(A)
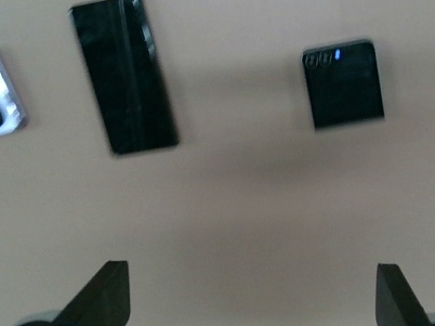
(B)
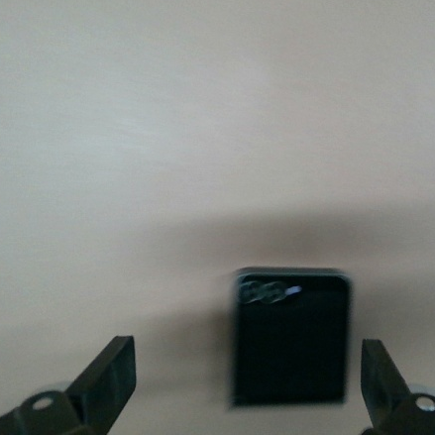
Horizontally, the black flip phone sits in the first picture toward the right.
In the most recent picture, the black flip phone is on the right.
